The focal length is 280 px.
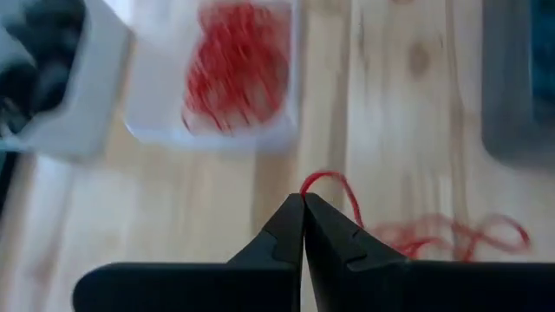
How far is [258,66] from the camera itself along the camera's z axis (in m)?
0.275

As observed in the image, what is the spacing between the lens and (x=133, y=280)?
0.035 metres

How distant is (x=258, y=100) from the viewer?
0.929ft

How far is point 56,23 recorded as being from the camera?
0.309 meters

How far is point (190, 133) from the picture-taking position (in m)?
0.305

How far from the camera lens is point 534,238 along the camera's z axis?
8.38 inches

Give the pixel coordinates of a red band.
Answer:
(325,180)

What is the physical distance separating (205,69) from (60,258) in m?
0.266

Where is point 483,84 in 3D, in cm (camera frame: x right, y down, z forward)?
(17.9, -6.5, 24.4)

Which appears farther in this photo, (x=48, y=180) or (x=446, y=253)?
(x=48, y=180)

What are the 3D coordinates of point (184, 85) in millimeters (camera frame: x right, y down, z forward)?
(-109, -84, 321)

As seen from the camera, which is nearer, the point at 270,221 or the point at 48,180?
the point at 270,221

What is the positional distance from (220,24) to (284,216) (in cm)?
27.8

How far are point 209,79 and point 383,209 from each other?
0.211 metres

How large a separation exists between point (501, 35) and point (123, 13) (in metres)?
0.423

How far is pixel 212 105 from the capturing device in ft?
0.948

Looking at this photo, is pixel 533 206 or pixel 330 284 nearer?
pixel 330 284

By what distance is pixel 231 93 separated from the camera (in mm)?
285
